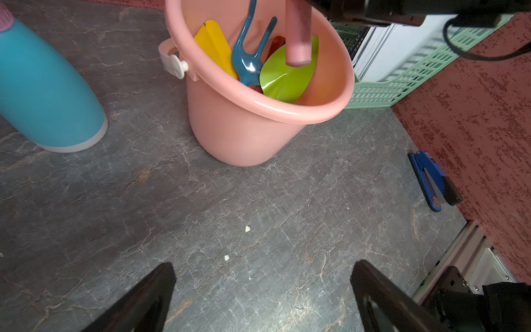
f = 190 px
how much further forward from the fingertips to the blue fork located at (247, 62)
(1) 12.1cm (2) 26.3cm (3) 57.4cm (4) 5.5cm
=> (2) 26.3cm
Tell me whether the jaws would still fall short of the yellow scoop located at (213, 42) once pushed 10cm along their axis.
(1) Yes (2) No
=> (1) Yes
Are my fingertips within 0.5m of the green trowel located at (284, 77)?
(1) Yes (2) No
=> (1) Yes
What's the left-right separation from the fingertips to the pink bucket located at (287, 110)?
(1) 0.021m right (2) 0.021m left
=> (1) 0.021m right
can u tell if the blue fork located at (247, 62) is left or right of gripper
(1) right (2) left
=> (2) left
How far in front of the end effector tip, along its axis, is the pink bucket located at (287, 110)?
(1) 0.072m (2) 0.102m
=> (2) 0.102m
